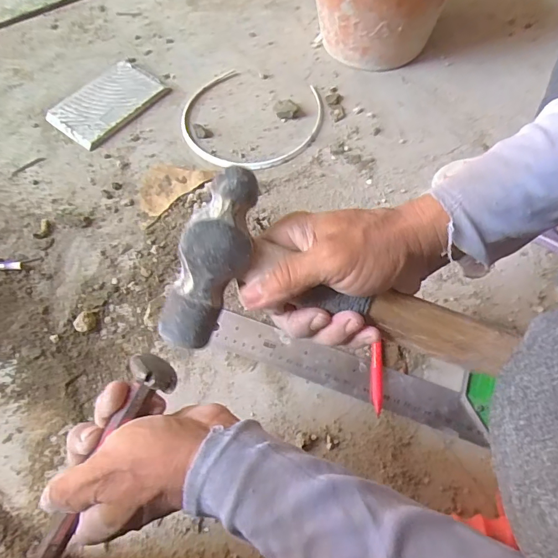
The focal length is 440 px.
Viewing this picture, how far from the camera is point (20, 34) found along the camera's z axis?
0.688m

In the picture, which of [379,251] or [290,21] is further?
[290,21]

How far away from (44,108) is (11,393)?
0.403 meters

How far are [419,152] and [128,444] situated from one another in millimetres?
501

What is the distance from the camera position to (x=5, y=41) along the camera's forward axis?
0.685m

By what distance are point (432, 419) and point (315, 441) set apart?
113mm

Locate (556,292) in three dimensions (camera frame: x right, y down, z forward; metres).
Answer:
(0.300, 0.014, 0.471)

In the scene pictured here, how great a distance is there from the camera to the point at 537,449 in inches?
4.23

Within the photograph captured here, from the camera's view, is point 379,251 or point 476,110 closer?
point 379,251

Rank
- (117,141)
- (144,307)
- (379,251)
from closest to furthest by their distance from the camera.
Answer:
(379,251), (144,307), (117,141)

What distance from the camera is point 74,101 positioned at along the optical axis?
0.607 meters

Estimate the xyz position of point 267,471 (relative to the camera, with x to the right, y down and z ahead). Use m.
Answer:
(-0.006, 0.102, 0.230)

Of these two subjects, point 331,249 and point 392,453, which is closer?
point 331,249

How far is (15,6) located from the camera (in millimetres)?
708

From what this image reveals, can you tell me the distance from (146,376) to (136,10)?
0.699 m

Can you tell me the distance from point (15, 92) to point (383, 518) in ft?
2.337

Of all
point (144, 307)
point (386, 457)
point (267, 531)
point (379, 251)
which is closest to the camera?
point (267, 531)

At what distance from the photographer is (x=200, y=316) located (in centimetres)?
25.8

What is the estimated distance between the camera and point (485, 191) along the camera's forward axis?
0.852 feet

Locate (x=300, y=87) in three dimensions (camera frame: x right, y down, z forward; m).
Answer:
(0.031, -0.281, 0.637)

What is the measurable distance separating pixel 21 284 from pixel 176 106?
1.026 ft

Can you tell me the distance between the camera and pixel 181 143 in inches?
22.93

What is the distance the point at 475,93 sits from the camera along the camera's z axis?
2.019 feet
